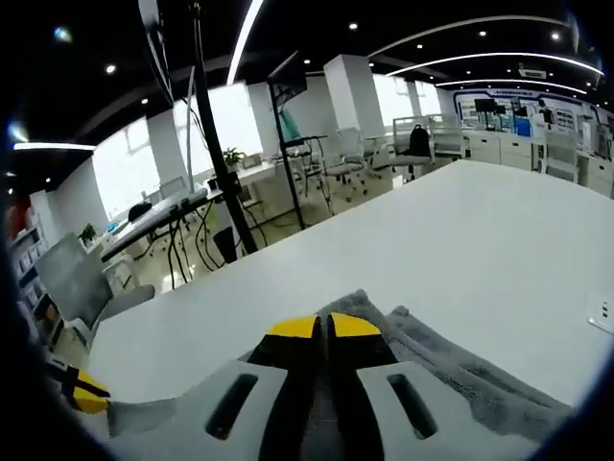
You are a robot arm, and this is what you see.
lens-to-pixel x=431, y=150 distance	6 ft.
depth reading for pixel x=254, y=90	12 ft.
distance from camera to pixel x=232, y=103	12 ft.
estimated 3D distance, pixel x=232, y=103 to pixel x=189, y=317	15 ft.
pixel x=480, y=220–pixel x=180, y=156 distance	16 ft.
